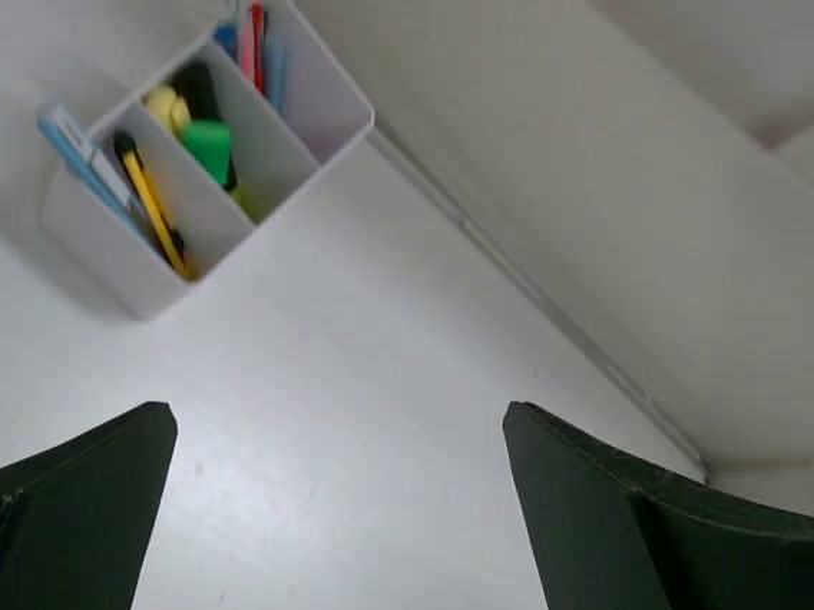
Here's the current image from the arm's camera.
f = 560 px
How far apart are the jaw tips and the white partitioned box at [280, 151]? 0.236 m
